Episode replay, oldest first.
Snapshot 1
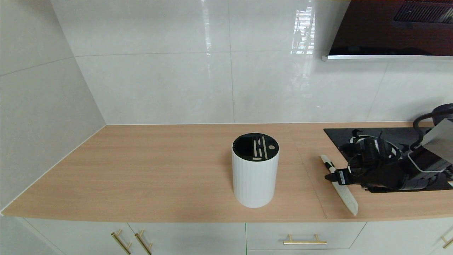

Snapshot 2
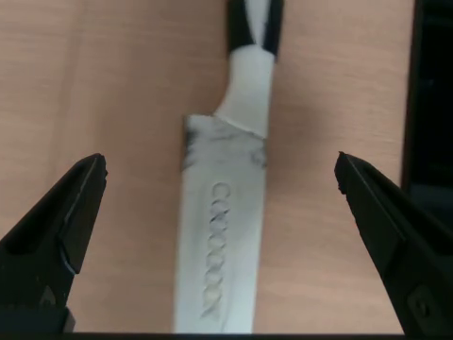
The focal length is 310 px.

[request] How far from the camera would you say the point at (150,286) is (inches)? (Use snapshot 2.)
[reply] From the lens, the point at (150,286) is about 7.0 in away.
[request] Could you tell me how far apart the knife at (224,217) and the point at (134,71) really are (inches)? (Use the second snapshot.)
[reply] Measured point to point, the knife at (224,217) and the point at (134,71) are 4.2 in apart.
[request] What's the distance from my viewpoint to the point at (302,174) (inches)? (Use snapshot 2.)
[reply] Along the camera's viewing axis, the point at (302,174) is 7.7 in out.
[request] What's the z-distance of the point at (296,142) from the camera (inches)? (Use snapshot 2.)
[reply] The camera is separated from the point at (296,142) by 7.7 in.
